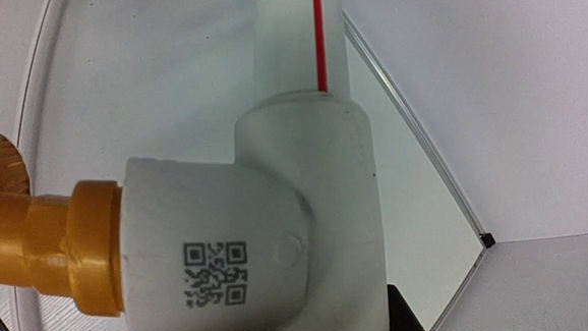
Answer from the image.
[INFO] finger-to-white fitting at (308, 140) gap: 5.4 cm
